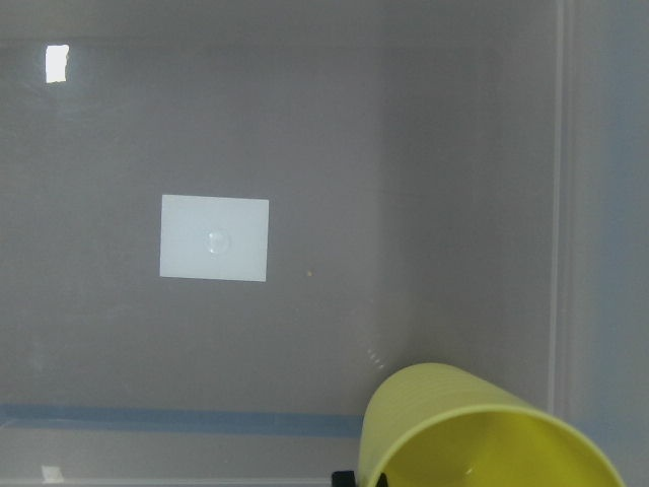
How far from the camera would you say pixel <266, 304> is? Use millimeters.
199 millimeters

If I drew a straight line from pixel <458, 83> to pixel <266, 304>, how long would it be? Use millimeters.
122 millimeters

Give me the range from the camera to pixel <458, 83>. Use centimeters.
19.4 centimeters

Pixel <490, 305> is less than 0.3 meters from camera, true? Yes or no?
Yes

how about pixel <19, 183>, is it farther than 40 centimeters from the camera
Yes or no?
No

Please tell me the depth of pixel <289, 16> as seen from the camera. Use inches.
7.6 inches

